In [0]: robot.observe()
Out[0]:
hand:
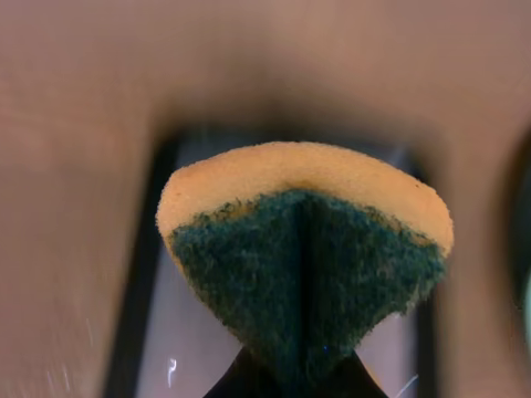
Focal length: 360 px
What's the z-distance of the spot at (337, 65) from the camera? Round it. 32 cm
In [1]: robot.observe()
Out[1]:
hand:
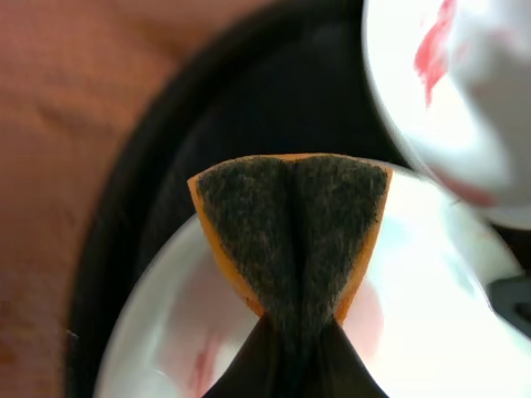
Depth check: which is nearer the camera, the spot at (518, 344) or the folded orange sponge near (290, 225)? the folded orange sponge near (290, 225)
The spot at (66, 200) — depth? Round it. 15 cm
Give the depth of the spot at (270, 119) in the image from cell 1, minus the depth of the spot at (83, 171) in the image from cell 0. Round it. -11 cm
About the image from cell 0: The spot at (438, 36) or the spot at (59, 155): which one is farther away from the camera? the spot at (438, 36)
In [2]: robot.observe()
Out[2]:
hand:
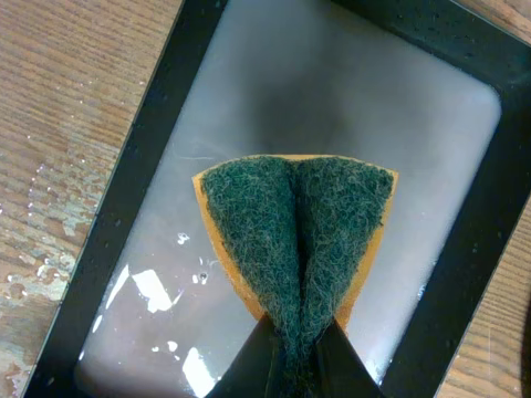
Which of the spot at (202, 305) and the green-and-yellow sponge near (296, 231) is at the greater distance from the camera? the spot at (202, 305)
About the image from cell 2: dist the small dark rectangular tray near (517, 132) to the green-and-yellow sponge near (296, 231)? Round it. 17 cm
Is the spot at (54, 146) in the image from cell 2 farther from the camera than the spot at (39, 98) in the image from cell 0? no
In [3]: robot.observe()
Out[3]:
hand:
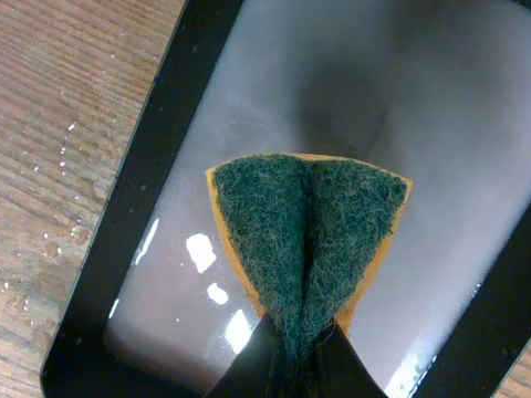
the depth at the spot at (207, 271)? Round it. 19 cm
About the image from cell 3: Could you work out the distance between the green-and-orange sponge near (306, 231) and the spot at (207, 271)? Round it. 11 cm
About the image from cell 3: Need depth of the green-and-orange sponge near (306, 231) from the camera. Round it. 10 cm
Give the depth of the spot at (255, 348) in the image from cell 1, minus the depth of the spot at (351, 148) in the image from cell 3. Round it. -10 cm
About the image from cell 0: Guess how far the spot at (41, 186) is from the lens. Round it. 27 cm
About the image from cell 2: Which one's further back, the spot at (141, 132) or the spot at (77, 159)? the spot at (77, 159)
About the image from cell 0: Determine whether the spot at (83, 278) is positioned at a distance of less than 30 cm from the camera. yes
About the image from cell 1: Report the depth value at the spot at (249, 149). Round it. 16 cm
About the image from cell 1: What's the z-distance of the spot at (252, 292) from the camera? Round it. 9 cm
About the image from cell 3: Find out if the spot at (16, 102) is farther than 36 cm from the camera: no
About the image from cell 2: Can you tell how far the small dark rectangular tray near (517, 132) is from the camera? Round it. 19 cm
